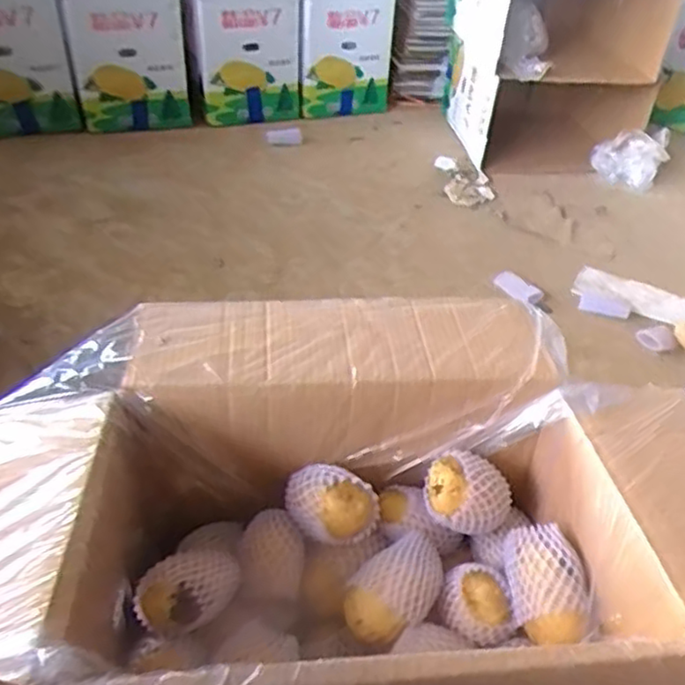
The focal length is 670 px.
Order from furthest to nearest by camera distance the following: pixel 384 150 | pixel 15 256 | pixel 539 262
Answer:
pixel 384 150, pixel 539 262, pixel 15 256

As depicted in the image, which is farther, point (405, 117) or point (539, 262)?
point (405, 117)

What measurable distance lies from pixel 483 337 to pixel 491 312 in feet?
0.181

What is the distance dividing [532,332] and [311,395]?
0.846 feet

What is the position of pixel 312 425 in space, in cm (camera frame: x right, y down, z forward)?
(-3.0, 8.4, 67.7)

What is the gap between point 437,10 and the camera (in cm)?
191.6

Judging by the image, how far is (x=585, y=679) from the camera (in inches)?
18.09

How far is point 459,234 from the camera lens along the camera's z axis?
1.648 metres

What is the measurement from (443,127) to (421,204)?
14.65 inches

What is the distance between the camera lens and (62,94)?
1.719 m

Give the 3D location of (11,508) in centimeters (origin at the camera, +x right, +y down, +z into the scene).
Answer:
(-25.7, 12.9, 52.8)

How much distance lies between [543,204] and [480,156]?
0.219 meters

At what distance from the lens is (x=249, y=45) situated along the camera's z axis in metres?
1.794

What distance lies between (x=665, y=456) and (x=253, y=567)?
41.7 centimetres

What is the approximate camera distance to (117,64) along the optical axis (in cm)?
173.7

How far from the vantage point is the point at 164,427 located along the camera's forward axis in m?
0.645

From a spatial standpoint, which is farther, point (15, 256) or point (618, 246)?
point (618, 246)

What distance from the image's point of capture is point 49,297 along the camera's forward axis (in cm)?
126.9

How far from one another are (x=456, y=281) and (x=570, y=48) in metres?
0.819

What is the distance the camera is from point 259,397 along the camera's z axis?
64.8 centimetres

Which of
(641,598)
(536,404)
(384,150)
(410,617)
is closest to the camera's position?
(641,598)

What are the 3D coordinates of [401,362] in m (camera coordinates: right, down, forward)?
(0.061, 0.021, 0.689)

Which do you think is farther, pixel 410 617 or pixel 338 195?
pixel 338 195
